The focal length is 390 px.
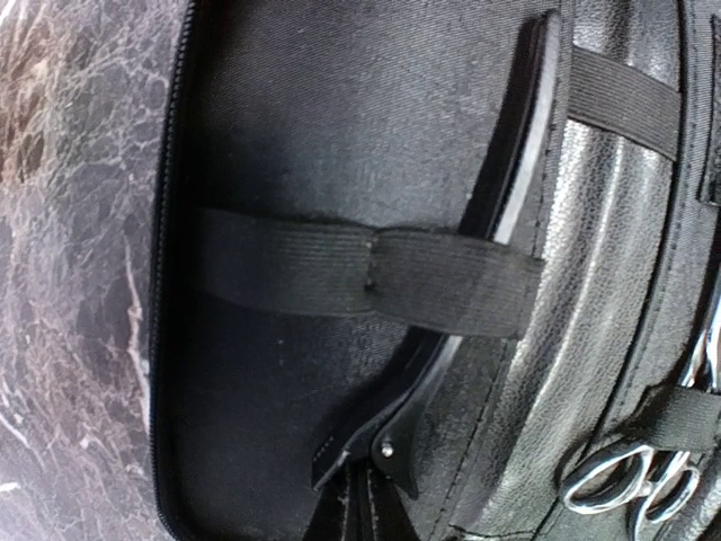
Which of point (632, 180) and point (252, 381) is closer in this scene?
point (632, 180)

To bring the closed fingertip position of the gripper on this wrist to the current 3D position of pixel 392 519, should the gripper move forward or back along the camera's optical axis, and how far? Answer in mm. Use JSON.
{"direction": "back", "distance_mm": 28}

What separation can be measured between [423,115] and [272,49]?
0.036m

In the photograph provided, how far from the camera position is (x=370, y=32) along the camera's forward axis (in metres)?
0.070

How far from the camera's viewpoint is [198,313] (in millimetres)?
92

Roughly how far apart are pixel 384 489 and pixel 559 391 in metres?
0.048

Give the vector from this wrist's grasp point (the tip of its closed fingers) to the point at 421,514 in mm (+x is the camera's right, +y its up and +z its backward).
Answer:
(18, -16, -2)

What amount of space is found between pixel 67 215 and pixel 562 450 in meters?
0.159

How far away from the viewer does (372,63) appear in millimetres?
72

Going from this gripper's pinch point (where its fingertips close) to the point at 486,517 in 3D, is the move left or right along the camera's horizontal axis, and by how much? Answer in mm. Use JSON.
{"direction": "right", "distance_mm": 37}

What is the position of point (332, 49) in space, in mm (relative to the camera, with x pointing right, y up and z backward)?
(-4, 47, -72)

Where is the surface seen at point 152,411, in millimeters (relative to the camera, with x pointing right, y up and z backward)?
(-58, -41, -98)

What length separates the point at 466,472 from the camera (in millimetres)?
90

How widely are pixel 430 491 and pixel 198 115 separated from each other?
0.113 meters

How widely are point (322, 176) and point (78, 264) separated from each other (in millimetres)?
83

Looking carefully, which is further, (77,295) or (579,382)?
(77,295)

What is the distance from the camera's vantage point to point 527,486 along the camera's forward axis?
3.51 inches

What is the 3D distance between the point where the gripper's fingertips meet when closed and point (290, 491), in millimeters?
25

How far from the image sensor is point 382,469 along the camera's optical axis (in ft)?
0.284

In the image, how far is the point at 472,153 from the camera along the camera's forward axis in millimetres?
73

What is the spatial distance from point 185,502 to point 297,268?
3.98 inches

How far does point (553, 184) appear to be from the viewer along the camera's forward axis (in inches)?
2.87

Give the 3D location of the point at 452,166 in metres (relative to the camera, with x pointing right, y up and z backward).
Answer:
(0.020, 0.021, -0.074)

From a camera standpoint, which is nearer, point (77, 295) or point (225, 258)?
point (225, 258)

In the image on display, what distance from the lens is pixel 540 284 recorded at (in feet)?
0.253
